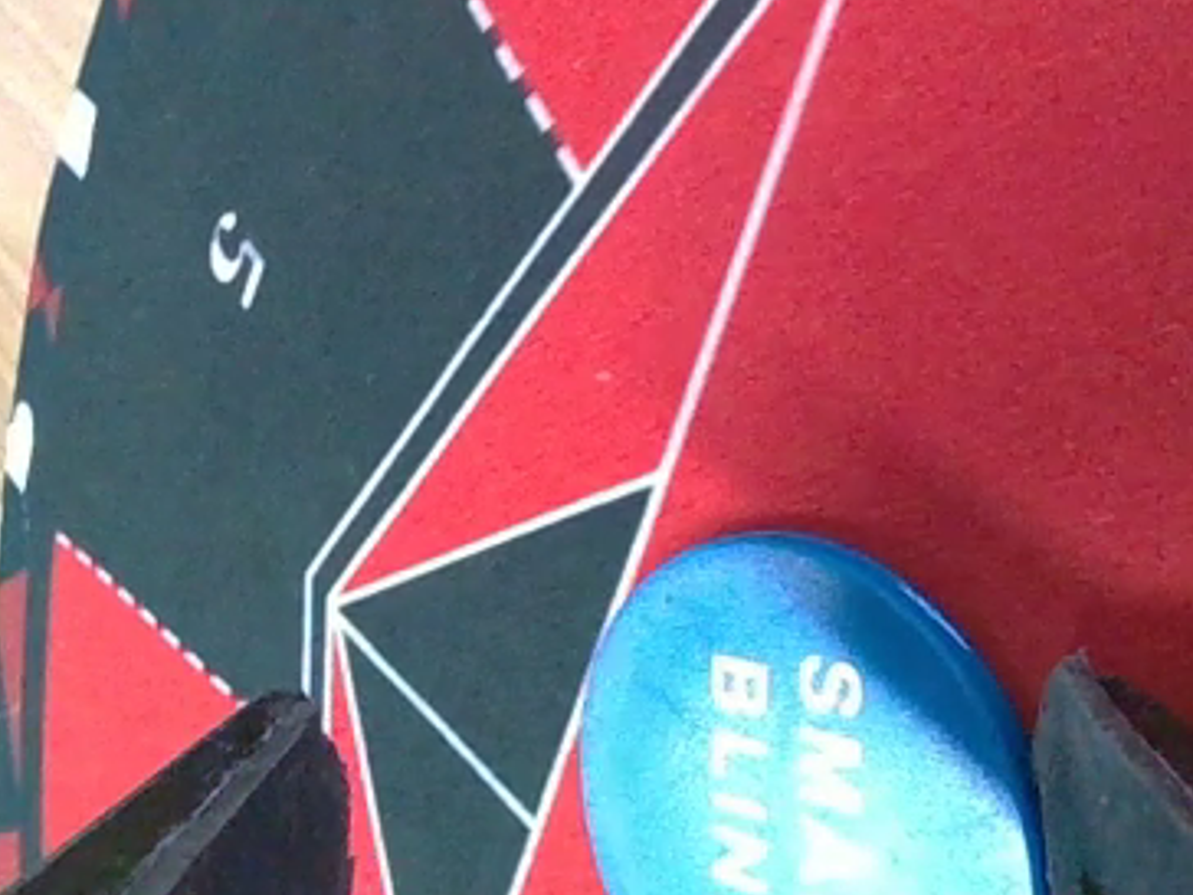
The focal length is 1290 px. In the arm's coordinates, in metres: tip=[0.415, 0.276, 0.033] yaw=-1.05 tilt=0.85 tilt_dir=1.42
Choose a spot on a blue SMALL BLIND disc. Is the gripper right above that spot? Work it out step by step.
Blue SMALL BLIND disc: at (814, 817)
Spot straight below the gripper: (805, 714)
Offset right in the picture: about 0.001 m
Offset up in the picture: about -0.009 m
Picture right, in the arm's axes = (cos(yaw), sin(yaw)) = (cos(-1.05), sin(-1.05)) = (0.498, -0.867)
Picture up, in the arm's axes = (-sin(yaw), cos(yaw)) = (0.867, 0.498)
Move = offset right * picture right + offset up * picture up = 0.001 * (0.498, -0.867) + (-0.009) * (0.867, 0.498) = (-0.007, -0.005) m
Goal = tip + move = (0.415, 0.276) + (-0.007, -0.005) = (0.408, 0.271) m
Length of the move = sqrt((-0.007)^2 + (-0.005)^2) = 0.009 m
Lined up (within 0.02 m)? 0.009 < 0.02, so yes
